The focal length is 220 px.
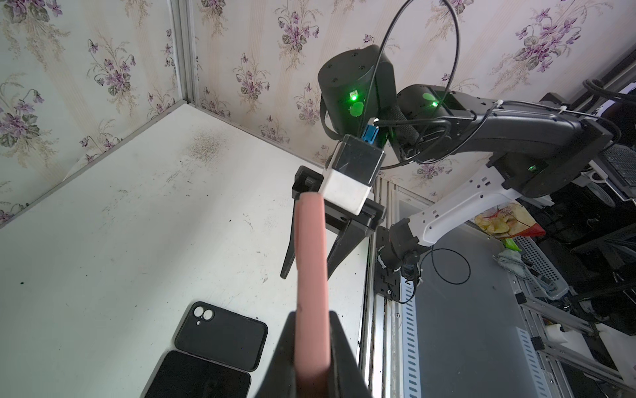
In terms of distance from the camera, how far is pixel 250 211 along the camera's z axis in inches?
22.96

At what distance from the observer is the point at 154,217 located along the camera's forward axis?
1.631 feet

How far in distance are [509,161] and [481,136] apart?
16.1 cm

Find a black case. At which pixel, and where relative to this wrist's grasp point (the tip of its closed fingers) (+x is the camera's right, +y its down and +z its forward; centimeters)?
[222,336], offset (-16.5, 18.7, 31.3)

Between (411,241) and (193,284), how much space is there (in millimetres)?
471

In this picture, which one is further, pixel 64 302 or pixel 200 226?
pixel 200 226

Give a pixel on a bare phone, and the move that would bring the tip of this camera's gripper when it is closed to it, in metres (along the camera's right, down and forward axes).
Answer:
[199,375], offset (-0.185, 0.224, 0.271)

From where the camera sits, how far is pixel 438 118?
0.24m

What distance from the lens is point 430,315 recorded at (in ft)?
1.88

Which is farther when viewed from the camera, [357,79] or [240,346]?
[240,346]

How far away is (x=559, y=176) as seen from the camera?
12.91 inches

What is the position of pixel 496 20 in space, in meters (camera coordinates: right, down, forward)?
(0.410, -0.368, 0.501)

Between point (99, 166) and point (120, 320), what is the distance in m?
0.35

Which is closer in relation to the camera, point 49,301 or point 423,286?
point 49,301

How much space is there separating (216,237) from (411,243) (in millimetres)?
448

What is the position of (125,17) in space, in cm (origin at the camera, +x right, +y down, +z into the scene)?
(-43.4, -38.6, 51.5)

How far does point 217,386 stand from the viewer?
0.36 m

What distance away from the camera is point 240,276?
1.583 feet

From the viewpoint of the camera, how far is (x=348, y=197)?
0.558ft
